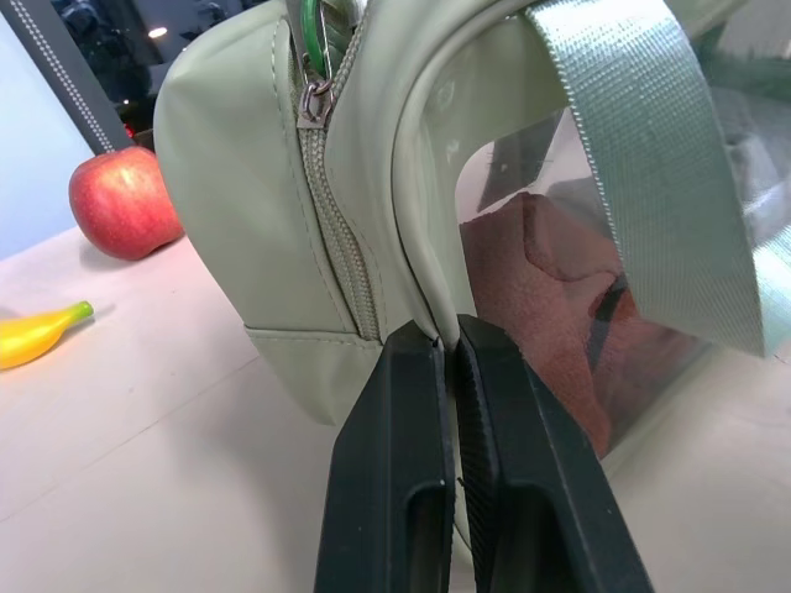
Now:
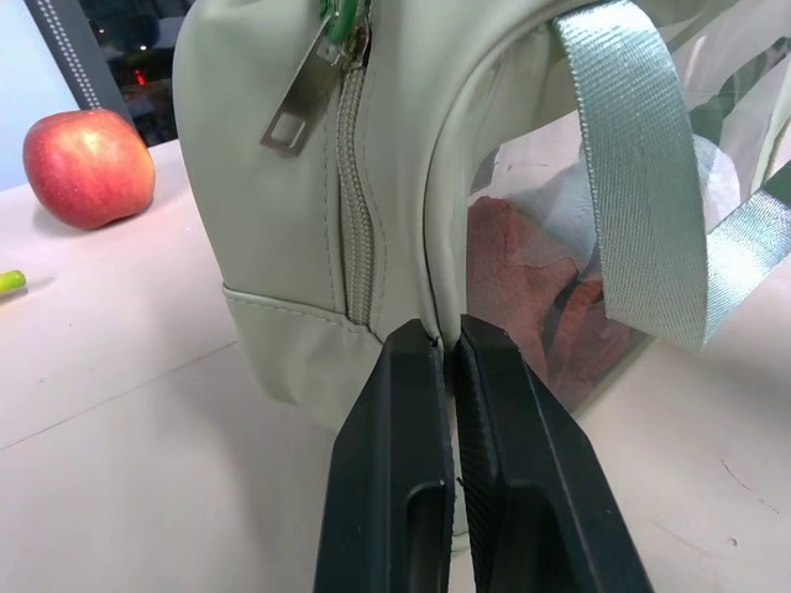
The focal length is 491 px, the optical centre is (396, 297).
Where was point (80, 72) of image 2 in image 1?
[94, 123]
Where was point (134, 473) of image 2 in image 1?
[238, 449]
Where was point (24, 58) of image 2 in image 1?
[42, 118]
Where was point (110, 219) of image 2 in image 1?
[155, 246]
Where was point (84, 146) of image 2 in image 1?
[125, 182]
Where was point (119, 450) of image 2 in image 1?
[219, 433]
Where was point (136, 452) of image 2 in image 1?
[235, 432]
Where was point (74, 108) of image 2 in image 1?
[92, 157]
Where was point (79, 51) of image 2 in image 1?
[91, 103]
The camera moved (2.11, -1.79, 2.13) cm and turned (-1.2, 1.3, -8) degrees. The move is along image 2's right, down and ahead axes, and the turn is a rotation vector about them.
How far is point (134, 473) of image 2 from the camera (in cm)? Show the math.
Match in image 1: (238, 449)
Lens distortion: small
With the camera's turn undone = (238, 449) rotated by (1.2, -1.3, 8) degrees = (208, 415)
Parallax in x = 208 - 134 = 74 px
Pixels from centre = 208 - 396 = -188 px
Depth = (focal length * move right - pixels from centre * move ahead) / parallax = (491 * 2.11 - (-188) * 2.13) / 74 = (1036.01 - (-400.44)) / 74 = 1436.45 / 74 = 19.4 cm
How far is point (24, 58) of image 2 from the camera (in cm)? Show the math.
Match in image 1: (42, 118)
Lens distortion: small
With the camera's turn undone = (42, 118) rotated by (1.2, -1.3, 8) degrees = (52, 54)
Parallax in x = 52 - 24 = 28 px
Pixels from centre = 52 - 396 = -344 px
Depth = (focal length * move right - pixels from centre * move ahead) / parallax = (491 * 2.11 - (-344) * 2.13) / 28 = (1036.01 - (-732.72)) / 28 = 1768.73 / 28 = 63.2 cm
